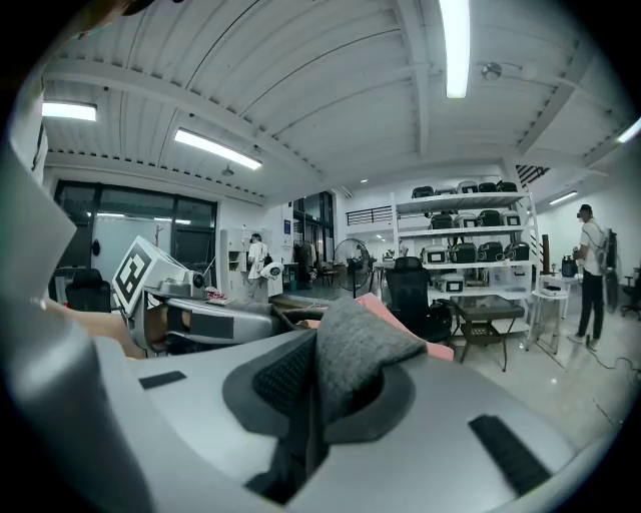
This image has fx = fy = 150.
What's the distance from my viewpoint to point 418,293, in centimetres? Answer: 154.8 cm
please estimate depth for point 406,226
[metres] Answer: 6.552 m
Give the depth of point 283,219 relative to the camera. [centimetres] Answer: 471.0 cm
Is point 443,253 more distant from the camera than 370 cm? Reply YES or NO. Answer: NO
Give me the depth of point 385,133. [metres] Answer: 1.758 m
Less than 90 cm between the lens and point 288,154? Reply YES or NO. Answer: NO
